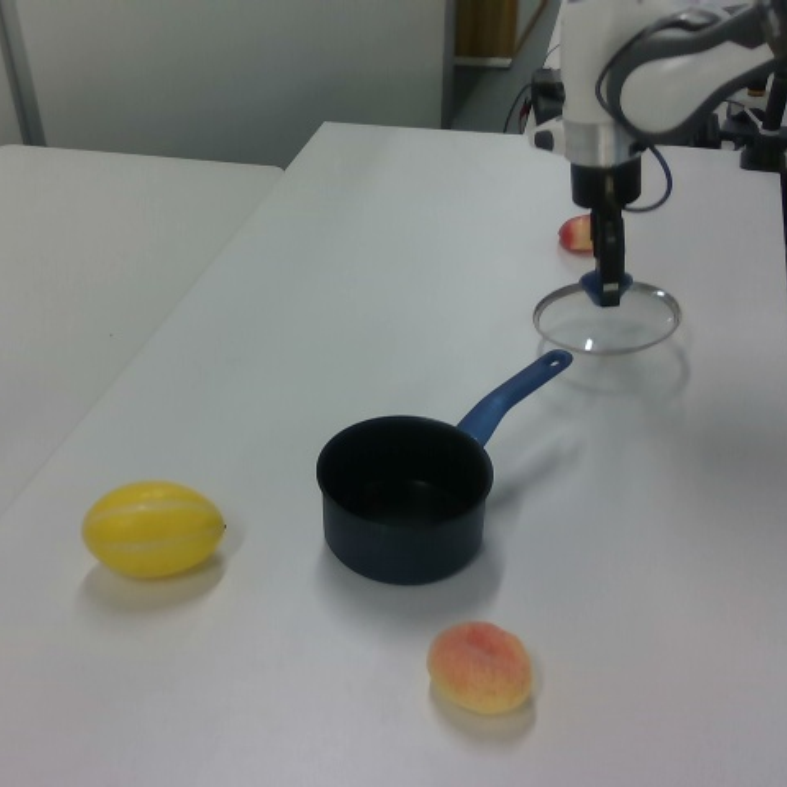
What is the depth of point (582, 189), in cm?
112.2
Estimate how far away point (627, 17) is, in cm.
100.5
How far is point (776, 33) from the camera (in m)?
0.87
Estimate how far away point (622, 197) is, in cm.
110.9
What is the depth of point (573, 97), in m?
1.07
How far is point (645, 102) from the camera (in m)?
0.94
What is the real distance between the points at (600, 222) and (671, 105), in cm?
21.3
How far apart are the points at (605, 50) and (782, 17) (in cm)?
18.9
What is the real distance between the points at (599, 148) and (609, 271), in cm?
14.4
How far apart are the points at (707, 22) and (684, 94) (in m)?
0.10
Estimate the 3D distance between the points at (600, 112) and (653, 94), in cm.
12.9
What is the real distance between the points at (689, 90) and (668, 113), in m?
0.03
